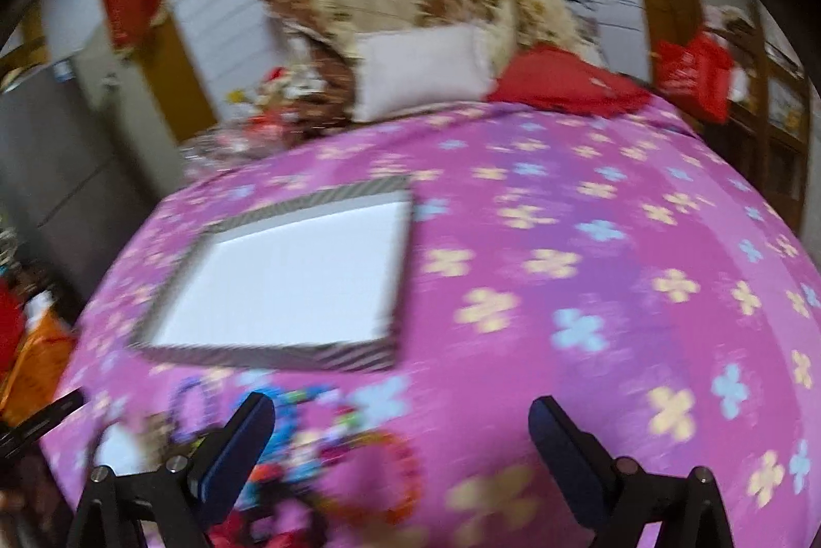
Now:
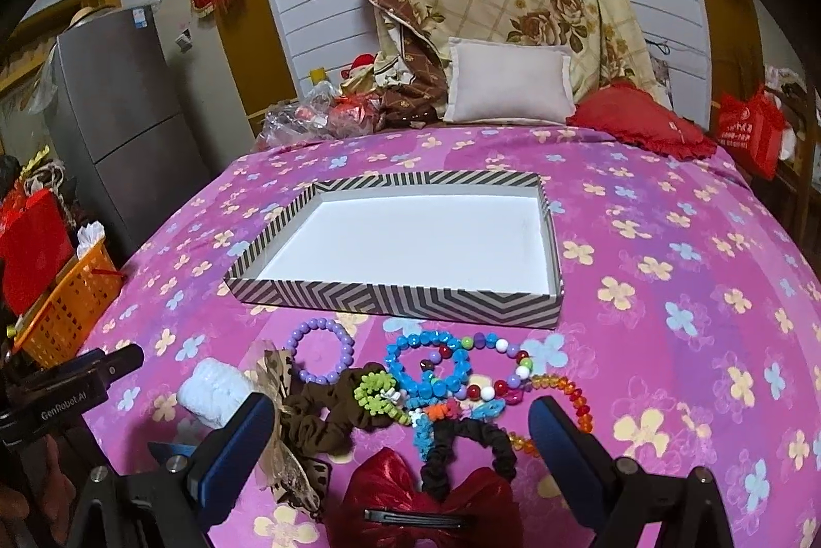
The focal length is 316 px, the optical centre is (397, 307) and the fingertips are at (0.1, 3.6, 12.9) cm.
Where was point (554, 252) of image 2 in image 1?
[388, 280]
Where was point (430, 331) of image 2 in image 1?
[269, 384]
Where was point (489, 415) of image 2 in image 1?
[307, 477]
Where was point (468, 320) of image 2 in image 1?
[306, 369]
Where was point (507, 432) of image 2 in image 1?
[323, 495]
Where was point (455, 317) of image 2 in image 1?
[295, 367]
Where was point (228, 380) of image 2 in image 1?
[123, 445]
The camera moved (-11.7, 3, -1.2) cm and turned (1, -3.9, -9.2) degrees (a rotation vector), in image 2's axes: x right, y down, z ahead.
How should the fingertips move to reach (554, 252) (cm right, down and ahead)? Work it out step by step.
In image 1: (388, 280)
Lens distortion: too large to triangulate
Estimated depth ~ 24.4 cm
Right of the camera ~ 13.5 cm
Down from the camera ~ -4.7 cm
Offset = (right, down, depth) - fingertips = (13.5, -4.7, 24.4) - (0.1, 3.6, 12.9) = (13.4, -8.3, 11.5) cm
Between the fingers? no
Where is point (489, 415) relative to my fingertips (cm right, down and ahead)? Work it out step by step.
In image 1: (307, 477)
Lens distortion: too large to triangulate
Estimated depth ~ 18.1 cm
Right of the camera ~ 5.6 cm
Down from the camera ~ 6.7 cm
Offset = (right, down, depth) - fingertips = (5.6, 6.7, 18.1) - (0.1, 3.6, 12.9) = (5.5, 3.1, 5.2) cm
Between the fingers? no
